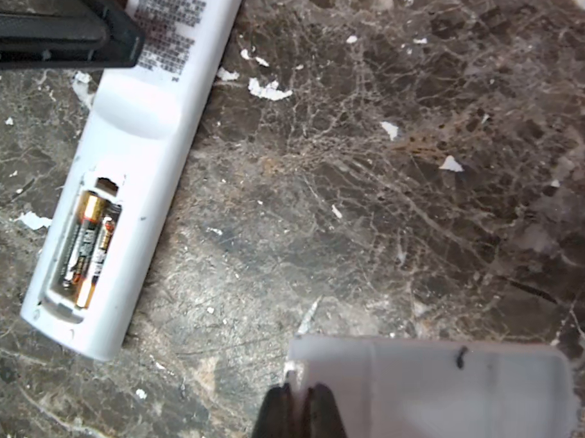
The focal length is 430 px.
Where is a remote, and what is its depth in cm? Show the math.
Position in the image: (149, 112)
Endpoints: (82, 130), (184, 165)
Size in the image = sqrt((184 - 82)^2 + (165 - 130)^2) = 108 px
Actual size ≈ 5.2 cm
Distance from the camera = focal length * actual size / size in the image = 430 * 5.2 / 108 = 20.7 cm
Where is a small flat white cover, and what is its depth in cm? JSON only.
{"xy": [435, 404], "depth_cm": 9.1}
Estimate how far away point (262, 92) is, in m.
0.20
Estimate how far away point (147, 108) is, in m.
0.19
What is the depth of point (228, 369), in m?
0.20
